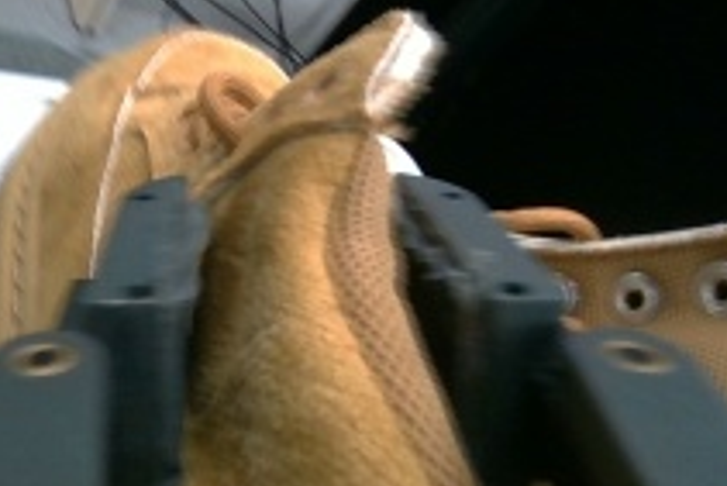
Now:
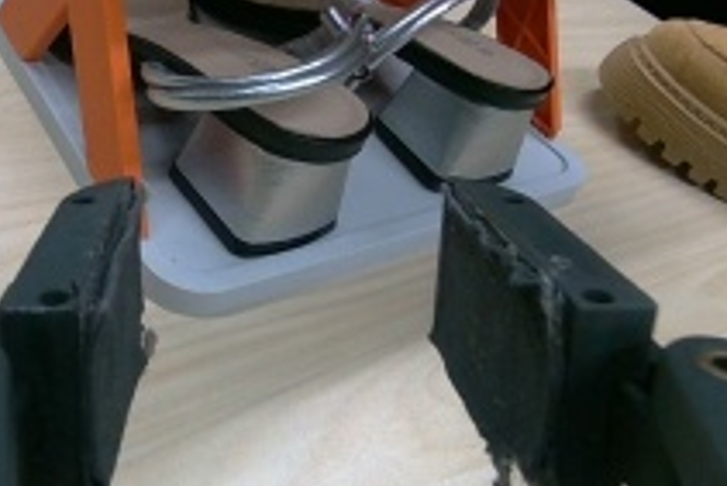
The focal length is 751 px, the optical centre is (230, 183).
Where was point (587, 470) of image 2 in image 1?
on the gripper
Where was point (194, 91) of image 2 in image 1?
out of view
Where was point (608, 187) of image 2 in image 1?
out of view
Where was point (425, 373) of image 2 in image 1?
out of view
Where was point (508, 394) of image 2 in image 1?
on the gripper
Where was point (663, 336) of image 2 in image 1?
out of view
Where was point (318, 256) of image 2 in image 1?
out of view
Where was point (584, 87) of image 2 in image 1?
out of view
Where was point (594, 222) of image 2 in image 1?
out of view
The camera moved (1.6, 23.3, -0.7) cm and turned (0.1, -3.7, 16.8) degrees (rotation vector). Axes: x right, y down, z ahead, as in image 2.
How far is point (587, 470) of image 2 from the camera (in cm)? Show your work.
In image 1: it moves with the camera, so can't triangulate
Estimated depth: about 7.5 cm
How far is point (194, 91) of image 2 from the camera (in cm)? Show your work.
In image 1: out of view, so can't triangulate
Estimated depth: about 21.5 cm
